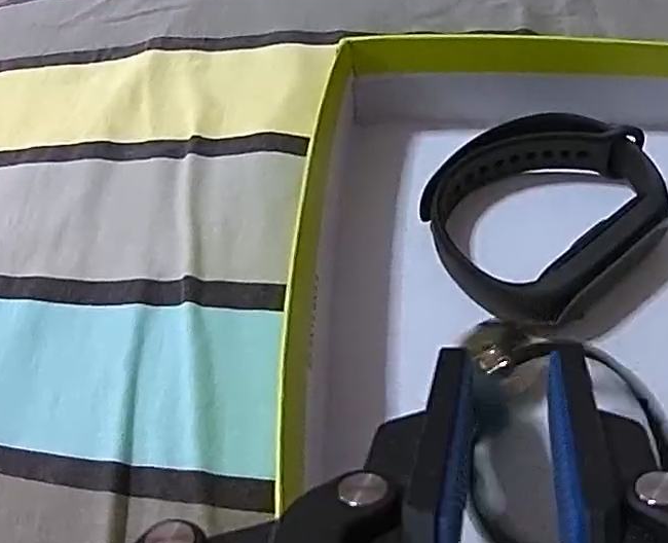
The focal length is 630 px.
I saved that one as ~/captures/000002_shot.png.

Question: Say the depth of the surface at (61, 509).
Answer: I'd estimate 14.5 cm.

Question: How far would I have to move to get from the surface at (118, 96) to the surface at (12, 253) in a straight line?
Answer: Roughly 6.9 cm.

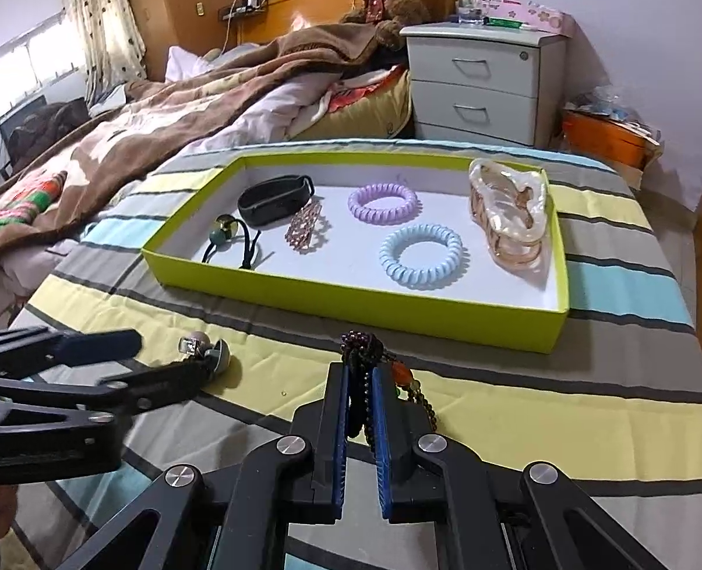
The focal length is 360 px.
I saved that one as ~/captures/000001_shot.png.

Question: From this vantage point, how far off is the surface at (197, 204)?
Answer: I'd say 28.7 cm.

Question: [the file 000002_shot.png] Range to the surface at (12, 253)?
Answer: The surface at (12, 253) sits about 18.8 cm away.

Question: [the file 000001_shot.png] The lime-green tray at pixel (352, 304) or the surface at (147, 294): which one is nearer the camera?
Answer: The lime-green tray at pixel (352, 304) sits closer.

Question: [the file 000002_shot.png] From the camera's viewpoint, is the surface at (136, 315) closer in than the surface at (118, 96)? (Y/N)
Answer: Y

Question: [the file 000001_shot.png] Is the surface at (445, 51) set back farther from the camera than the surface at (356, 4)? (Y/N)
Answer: N

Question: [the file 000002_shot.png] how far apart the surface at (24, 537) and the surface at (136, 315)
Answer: Straight line: 7.0 cm.

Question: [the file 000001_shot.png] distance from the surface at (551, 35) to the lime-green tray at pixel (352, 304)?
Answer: Best guess: 103.8 cm.

